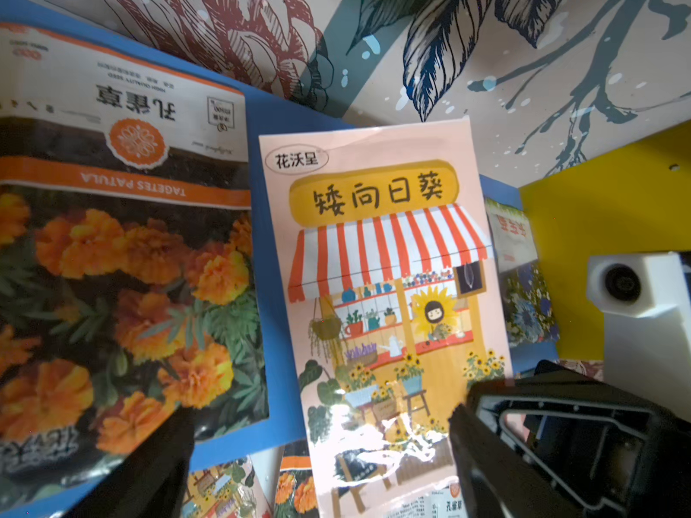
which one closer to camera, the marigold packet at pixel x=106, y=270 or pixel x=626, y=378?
The marigold packet at pixel x=106, y=270
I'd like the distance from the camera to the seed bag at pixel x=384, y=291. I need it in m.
0.144 m
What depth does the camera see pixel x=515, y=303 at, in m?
0.306 m
